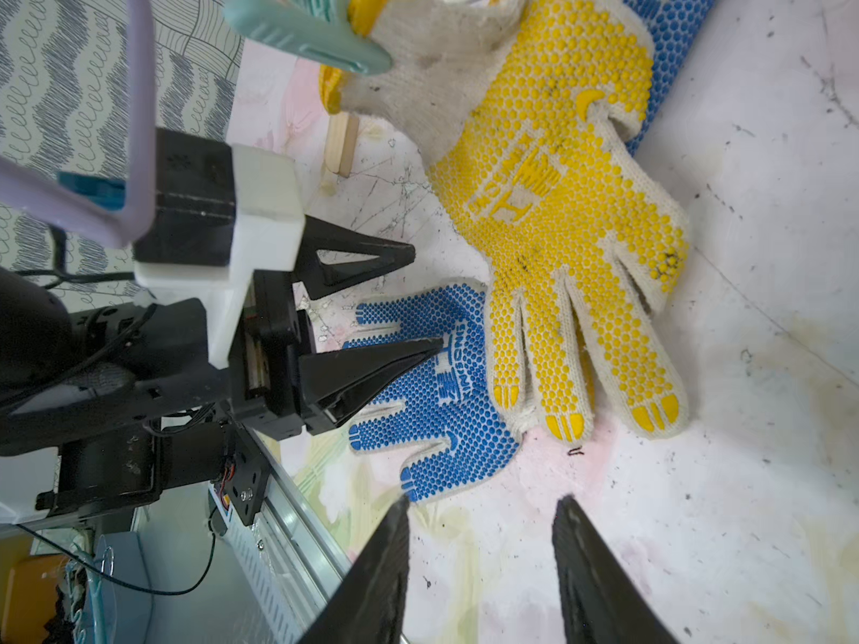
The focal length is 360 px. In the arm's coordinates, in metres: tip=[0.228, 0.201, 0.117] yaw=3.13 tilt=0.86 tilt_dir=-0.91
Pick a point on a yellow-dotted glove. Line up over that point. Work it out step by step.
Yellow-dotted glove: pixel (559, 223)
Going straight down, the gripper lands at: (604, 455)
Offset right in the image ≈ -0.009 m
Offset up in the image ≈ 0.107 m
Image right, in the arm's axes = (cos(yaw), sin(yaw)) = (cos(3.13), sin(3.13)) = (-1.000, 0.012)
Image up, in the arm's axes = (-sin(yaw), cos(yaw)) = (-0.012, -1.000)
Move = offset right × image right + offset up × image up = -0.009 × (-1.000, 0.012) + 0.107 × (-0.012, -1.000) = (0.008, -0.107) m
Goal = tip + move = (0.228, 0.201) + (0.008, -0.107) = (0.236, 0.094) m
Length of the move = √(0.008² + (-0.107)²) = 0.107 m
Lined up before moving (within 0.02 m)? 0.107 ≥ 0.02, so no
